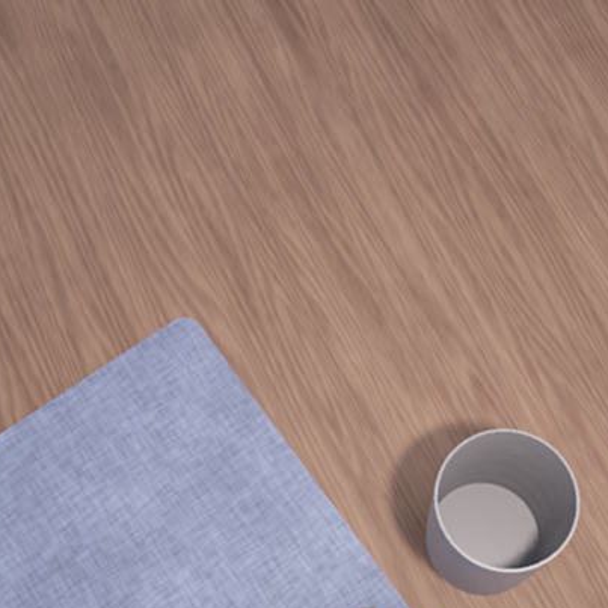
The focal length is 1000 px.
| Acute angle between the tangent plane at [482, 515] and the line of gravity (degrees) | 90 |
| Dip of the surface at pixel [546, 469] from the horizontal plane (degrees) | 90 |
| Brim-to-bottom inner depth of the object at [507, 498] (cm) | 15 |
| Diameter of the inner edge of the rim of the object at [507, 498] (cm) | 10 |
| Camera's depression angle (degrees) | 66 |
